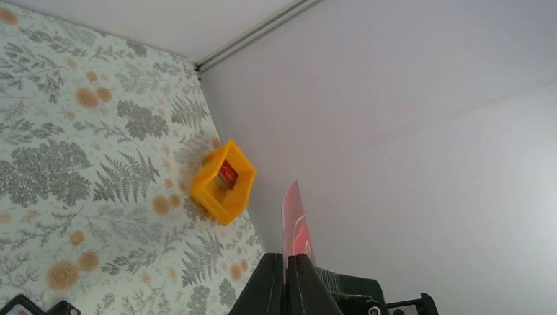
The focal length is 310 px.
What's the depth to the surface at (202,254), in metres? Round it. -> roughly 0.67 m
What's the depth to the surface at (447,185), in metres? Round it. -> roughly 0.75 m
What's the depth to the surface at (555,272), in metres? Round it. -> roughly 0.68 m
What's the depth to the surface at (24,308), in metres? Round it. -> roughly 0.37 m
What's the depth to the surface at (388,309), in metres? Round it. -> roughly 0.17 m
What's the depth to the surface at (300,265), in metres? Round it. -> roughly 0.08 m
